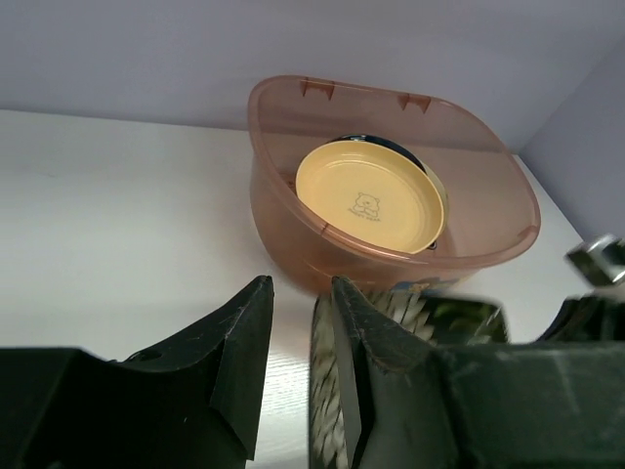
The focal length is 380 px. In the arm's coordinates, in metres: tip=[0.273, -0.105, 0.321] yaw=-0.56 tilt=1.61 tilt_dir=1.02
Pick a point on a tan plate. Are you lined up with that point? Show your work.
Tan plate: pixel (361, 186)
Where the gripper would land if it went straight down: (221, 454)
Error right in the picture ≈ 0.129 m
Error up in the picture ≈ 0.310 m
Picture right, in the arm's axes = (cos(yaw), sin(yaw)) = (cos(-0.56), sin(-0.56)) = (0.847, -0.531)
Picture up, in the arm's axes = (-sin(yaw), cos(yaw)) = (0.531, 0.847)
Move = error right * picture right + error up * picture up = 0.129 * (0.847, -0.531) + 0.310 * (0.531, 0.847) = (0.274, 0.194) m
New position = tip + move = (0.273, -0.105) + (0.274, 0.194) = (0.547, 0.089) m
Distance to move = sqrt(0.274^2 + 0.194^2) = 0.336 m
Lined up (within 0.02 m)? 0.336 >= 0.02, so no
